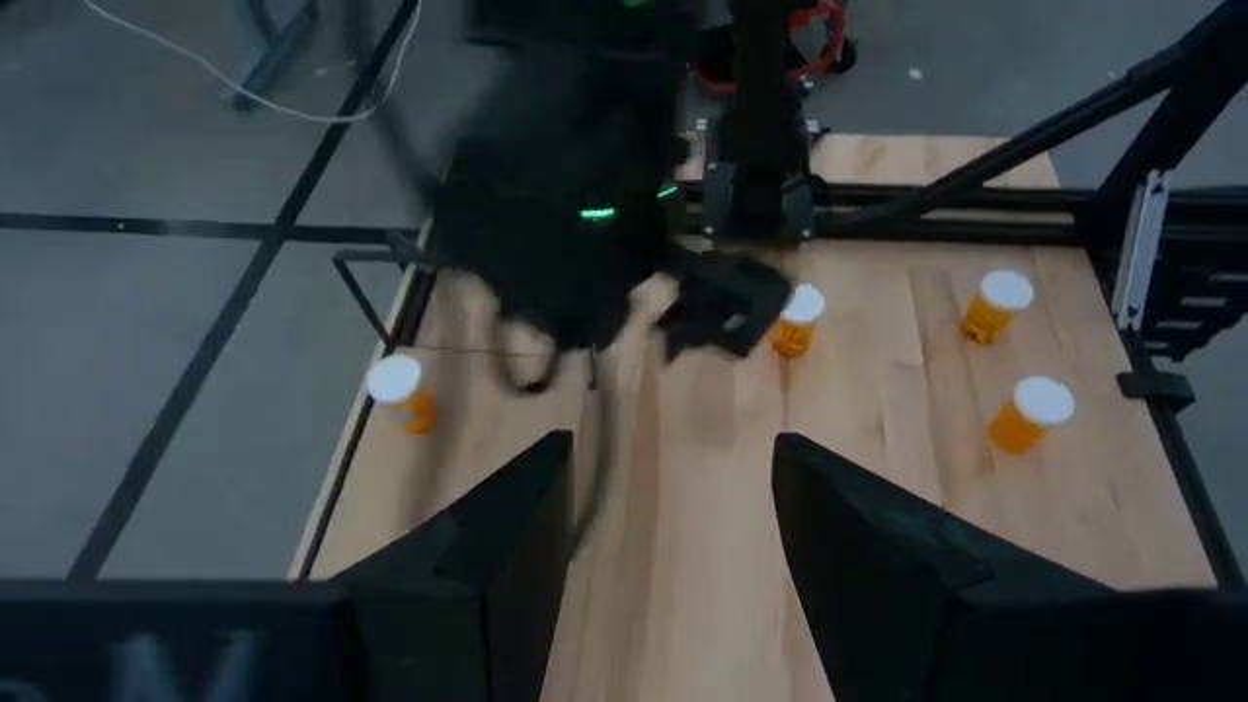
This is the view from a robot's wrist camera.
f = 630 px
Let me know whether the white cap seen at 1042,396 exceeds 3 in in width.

No.

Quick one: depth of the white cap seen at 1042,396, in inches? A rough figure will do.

20 in.

